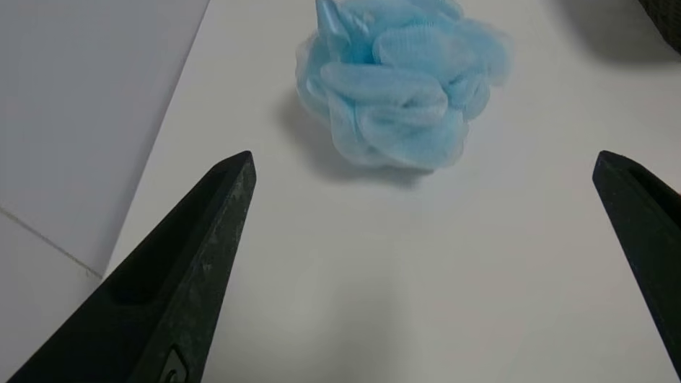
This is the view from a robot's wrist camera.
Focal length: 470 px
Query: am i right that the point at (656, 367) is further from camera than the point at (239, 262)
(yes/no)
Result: no
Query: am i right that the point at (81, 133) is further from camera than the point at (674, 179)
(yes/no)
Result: yes
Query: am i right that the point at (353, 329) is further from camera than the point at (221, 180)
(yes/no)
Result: yes
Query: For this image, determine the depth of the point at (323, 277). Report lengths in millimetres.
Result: roughly 328 mm
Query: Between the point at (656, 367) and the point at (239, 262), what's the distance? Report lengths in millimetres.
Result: roughly 274 mm
